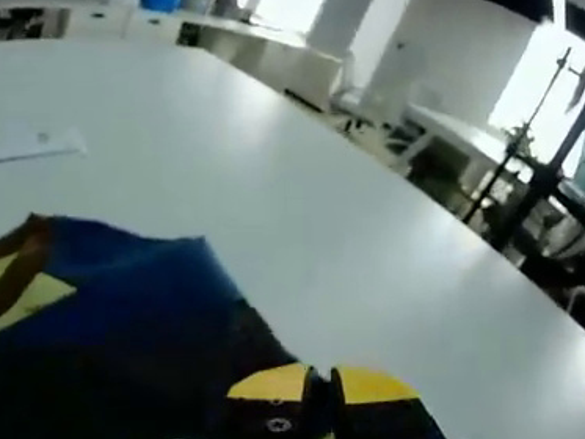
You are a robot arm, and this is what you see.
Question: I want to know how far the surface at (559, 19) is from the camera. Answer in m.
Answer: 2.503 m

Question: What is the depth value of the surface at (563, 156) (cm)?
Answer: 51.6 cm

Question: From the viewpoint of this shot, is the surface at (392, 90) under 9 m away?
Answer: yes

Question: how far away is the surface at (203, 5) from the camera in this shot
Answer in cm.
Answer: 280.9 cm

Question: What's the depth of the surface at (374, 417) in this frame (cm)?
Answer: 7.4 cm

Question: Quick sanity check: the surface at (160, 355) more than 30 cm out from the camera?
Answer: no

